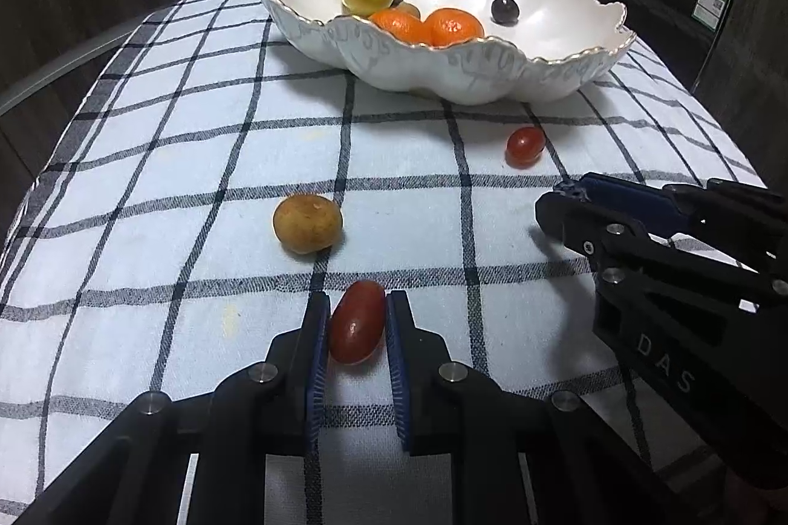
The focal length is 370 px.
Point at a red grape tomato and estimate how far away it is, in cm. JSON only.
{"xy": [357, 329], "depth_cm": 10.7}
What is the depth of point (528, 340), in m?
0.129
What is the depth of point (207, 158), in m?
0.197
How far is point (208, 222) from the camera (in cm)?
16.9
